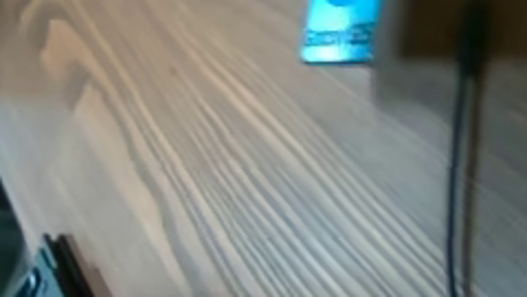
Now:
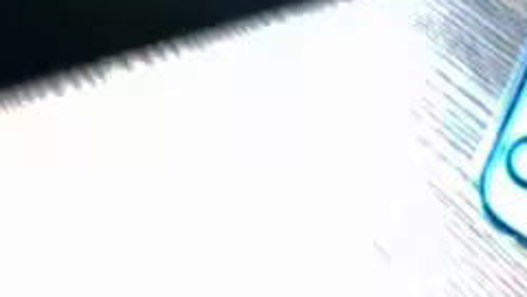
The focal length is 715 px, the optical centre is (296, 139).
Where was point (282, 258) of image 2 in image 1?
[349, 207]
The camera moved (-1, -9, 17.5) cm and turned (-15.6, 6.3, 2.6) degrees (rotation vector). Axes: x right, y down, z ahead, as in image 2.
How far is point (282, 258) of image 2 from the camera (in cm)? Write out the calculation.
Same point in image 1: (349, 207)
Lens distortion: small
Without the rotation = (349, 207) rotated by (15.6, -6.3, -2.6) degrees = (269, 10)
Disparity in y = 10 - 258 = -248 px
Pixels from centre = 10 - 139 = -129 px
Depth = (focal length * move down - pixels from centre * move ahead) / disparity = (715 * (-9) - (-129) * 17.5) / (-248) = (-6435 - (-2257.5)) / (-248) = -4177.5 / (-248) = 16.8 cm
